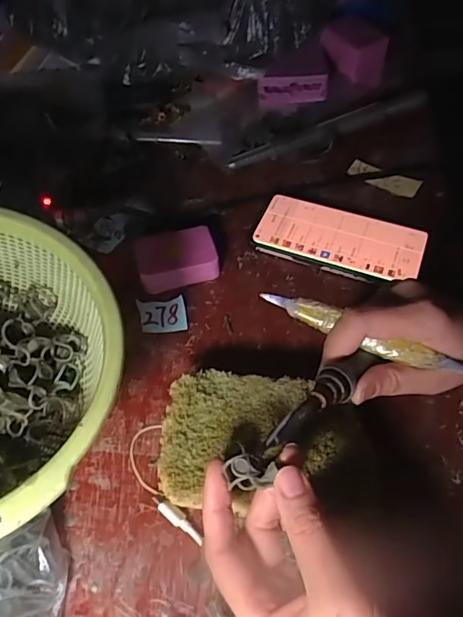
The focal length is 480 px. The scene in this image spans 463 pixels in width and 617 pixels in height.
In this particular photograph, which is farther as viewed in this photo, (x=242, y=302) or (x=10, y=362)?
(x=242, y=302)

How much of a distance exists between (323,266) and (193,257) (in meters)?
0.121

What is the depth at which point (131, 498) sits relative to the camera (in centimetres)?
33.9

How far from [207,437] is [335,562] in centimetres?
12.4

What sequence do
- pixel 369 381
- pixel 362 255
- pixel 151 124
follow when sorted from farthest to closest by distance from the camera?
pixel 151 124
pixel 362 255
pixel 369 381

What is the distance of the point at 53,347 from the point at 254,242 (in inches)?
8.80

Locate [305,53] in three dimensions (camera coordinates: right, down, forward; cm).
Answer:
(8.8, -30.4, 57.8)

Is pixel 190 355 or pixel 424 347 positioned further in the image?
pixel 190 355

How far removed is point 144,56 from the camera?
571 millimetres

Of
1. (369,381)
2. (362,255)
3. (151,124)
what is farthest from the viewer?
(151,124)

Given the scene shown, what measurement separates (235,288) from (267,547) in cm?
23.6

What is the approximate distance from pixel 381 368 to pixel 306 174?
0.296m

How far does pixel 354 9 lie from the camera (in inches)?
23.97

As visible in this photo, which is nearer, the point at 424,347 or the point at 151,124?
the point at 424,347

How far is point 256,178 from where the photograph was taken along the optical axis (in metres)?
0.529

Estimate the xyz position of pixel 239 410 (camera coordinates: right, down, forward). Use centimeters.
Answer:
(0.6, 7.0, 32.9)

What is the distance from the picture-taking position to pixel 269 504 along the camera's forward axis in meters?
0.268

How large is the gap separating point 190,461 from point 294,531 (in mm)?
103

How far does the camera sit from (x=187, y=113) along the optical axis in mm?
592

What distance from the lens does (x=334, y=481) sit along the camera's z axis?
30.8 centimetres

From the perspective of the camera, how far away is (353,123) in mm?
568

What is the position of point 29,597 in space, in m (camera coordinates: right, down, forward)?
(-0.118, 0.169, 0.282)

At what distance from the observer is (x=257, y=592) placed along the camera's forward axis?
0.778 feet
